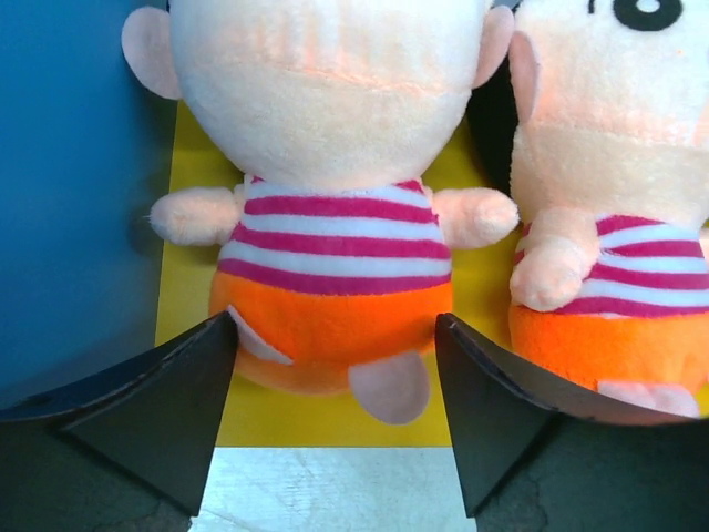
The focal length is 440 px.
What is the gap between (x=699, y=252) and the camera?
6.28 inches

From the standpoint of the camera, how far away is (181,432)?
0.335 feet

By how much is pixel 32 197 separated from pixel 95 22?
0.199 ft

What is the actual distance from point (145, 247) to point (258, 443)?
97mm

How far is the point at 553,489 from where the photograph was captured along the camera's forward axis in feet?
0.212

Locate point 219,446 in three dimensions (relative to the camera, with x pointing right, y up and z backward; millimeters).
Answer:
(-58, -77, -191)

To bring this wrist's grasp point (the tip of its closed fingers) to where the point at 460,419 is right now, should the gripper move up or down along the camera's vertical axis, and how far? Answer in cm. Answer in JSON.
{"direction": "down", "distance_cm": 2.3}

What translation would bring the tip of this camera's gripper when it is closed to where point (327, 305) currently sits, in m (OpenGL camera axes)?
(-0.003, 0.007, 0.017)

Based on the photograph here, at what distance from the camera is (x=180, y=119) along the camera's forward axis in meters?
0.206

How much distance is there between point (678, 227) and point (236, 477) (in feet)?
1.429

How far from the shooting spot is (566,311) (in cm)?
15.7

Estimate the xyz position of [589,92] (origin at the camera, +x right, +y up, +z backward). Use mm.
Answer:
(78, 59, -142)

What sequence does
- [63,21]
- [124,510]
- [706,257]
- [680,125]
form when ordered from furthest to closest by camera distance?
[706,257] → [680,125] → [63,21] → [124,510]

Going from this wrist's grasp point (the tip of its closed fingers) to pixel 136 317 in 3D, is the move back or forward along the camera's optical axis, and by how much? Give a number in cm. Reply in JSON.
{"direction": "forward", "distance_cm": 2.0}

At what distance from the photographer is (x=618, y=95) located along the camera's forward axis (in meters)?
0.139

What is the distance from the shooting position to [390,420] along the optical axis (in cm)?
13.6

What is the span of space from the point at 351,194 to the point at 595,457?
3.90 inches

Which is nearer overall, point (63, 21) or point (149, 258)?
point (63, 21)

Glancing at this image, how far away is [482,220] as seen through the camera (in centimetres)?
14.4

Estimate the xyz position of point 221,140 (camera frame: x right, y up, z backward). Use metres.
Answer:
(-0.042, 0.041, -0.138)

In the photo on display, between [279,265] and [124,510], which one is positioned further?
[279,265]

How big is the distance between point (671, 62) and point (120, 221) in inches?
7.50

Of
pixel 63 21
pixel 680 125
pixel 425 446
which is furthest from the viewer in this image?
pixel 425 446

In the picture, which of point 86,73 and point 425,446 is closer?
point 86,73

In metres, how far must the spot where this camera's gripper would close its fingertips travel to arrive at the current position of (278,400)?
0.068

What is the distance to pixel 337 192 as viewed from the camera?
0.443 ft
